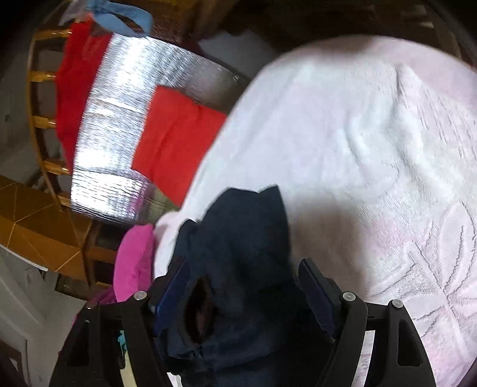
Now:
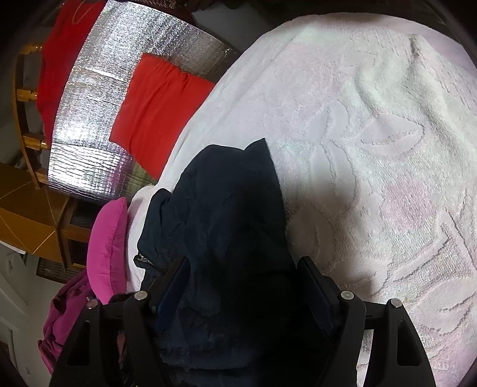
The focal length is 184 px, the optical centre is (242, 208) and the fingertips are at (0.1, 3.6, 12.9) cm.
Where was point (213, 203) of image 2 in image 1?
[233, 233]
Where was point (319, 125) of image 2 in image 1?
[315, 171]
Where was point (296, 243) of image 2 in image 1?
[296, 267]
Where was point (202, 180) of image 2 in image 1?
[224, 218]
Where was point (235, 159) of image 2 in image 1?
[251, 201]
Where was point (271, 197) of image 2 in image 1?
[280, 233]
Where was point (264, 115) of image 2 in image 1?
[272, 158]
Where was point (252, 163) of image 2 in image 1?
[267, 206]
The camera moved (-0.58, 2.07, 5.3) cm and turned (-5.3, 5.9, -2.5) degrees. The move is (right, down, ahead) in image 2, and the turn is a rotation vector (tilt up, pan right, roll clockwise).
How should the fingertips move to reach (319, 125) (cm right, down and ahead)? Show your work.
In image 1: (315, 171)
Lens distortion: too large to triangulate
Depth by eye ≈ 14.7 cm
Right of the camera ≈ 7.2 cm
Down from the camera ≈ -7.7 cm
Offset = (right, down, depth) − fingertips = (7.2, -7.7, 14.7) − (0.1, 3.6, 12.9) = (7.1, -11.3, 1.8) cm
Would the fingertips close on that exact spot? no
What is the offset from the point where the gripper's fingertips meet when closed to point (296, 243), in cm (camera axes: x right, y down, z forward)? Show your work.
In image 1: (296, 267)
Lens distortion: too large to triangulate
Depth by eye ≈ 14.1 cm
Right of the camera ≈ 4.3 cm
Down from the camera ≈ 2.8 cm
Offset = (right, down, depth) − fingertips = (4.3, 2.8, 14.1) − (0.1, 3.6, 12.9) = (4.2, -0.8, 1.2) cm
Would the fingertips close on that exact spot? maybe
